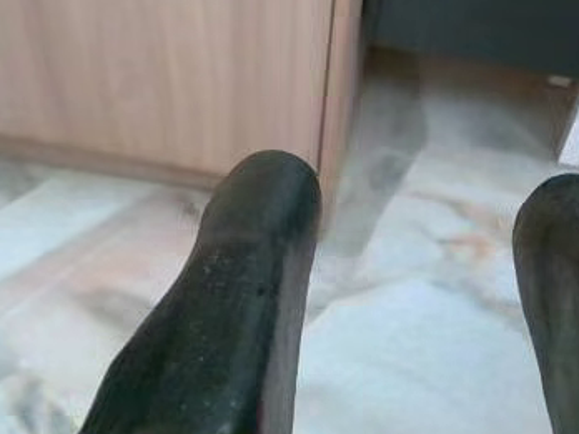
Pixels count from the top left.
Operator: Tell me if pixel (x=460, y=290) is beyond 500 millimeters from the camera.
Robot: yep
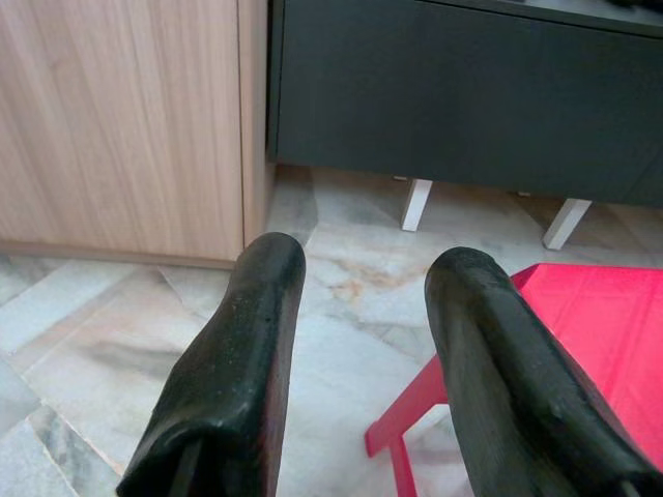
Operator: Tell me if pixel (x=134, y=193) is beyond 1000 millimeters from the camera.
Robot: nope
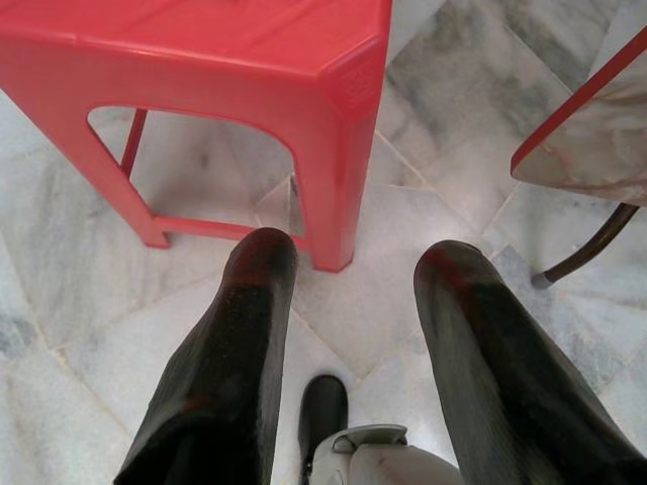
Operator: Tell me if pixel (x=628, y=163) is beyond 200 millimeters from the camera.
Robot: yep
